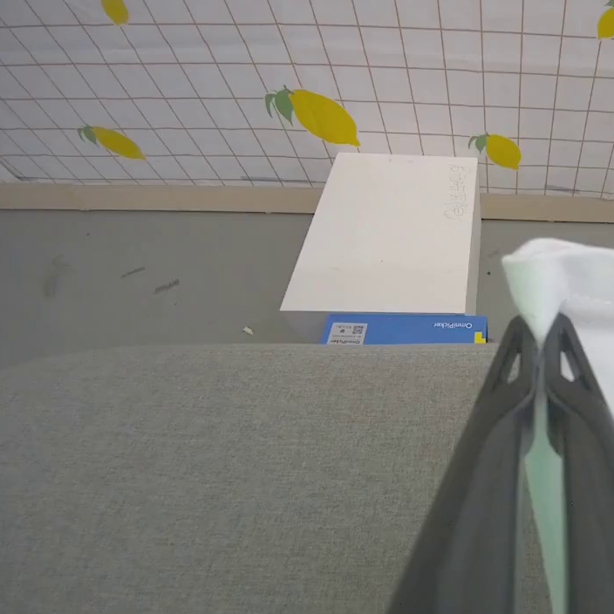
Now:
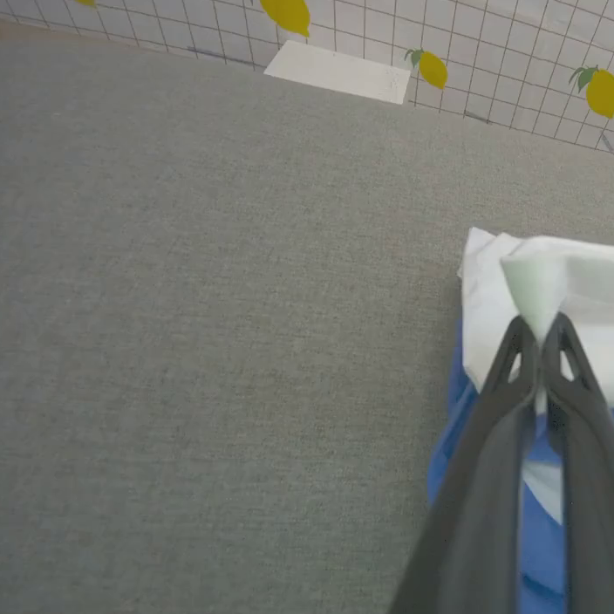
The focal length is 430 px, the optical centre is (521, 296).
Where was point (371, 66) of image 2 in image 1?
[433, 163]
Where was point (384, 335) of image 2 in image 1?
out of view
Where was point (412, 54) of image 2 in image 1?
[476, 140]
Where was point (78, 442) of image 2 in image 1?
out of view
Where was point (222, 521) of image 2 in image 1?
out of view
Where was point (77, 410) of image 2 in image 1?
out of view
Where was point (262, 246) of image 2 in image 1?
out of view
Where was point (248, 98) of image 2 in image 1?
[255, 469]
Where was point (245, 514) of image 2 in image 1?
out of view
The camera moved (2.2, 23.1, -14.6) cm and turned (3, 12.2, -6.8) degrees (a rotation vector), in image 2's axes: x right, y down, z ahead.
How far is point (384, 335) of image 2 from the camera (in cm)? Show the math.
Match in image 1: out of view, so can't triangulate
Depth by eye ≈ 23.1 cm
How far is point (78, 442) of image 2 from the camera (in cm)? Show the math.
Match in image 1: out of view, so can't triangulate
Depth by eye ≈ 16.5 cm
